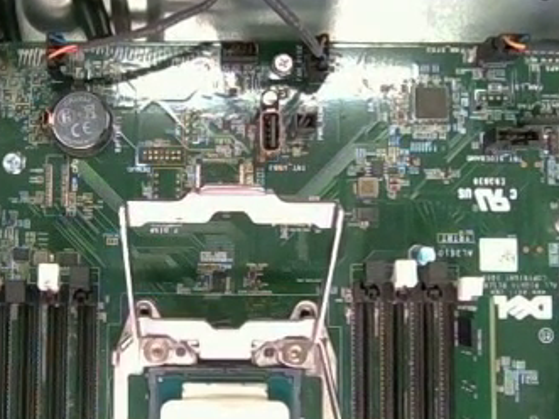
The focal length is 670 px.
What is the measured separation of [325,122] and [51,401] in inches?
5.29

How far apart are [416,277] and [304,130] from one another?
0.062m

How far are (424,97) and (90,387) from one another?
0.503ft

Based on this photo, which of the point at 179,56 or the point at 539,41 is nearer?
the point at 179,56

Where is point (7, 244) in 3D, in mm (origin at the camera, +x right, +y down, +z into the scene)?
(-95, 12, 223)

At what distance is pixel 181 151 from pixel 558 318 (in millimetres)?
142

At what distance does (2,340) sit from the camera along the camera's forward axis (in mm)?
214

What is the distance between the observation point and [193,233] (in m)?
0.230

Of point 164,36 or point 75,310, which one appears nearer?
point 75,310

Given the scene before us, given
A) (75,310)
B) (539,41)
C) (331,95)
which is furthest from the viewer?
(539,41)

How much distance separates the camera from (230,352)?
0.725 feet

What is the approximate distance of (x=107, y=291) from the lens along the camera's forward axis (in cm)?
22.5

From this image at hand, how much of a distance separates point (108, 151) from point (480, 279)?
0.427 feet

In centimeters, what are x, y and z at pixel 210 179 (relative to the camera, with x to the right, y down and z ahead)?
(-2.4, -1.0, 23.3)

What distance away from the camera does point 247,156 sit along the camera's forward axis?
0.235 m

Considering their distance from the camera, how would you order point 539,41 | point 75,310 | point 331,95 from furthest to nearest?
point 539,41 > point 331,95 > point 75,310

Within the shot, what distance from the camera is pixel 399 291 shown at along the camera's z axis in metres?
0.224

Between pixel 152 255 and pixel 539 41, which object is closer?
pixel 152 255

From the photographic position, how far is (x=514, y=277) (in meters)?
0.240

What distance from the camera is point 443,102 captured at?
244 millimetres

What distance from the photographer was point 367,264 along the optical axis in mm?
222

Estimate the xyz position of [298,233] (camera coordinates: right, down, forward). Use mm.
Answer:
(6, 9, 234)

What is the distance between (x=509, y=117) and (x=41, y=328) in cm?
17.8
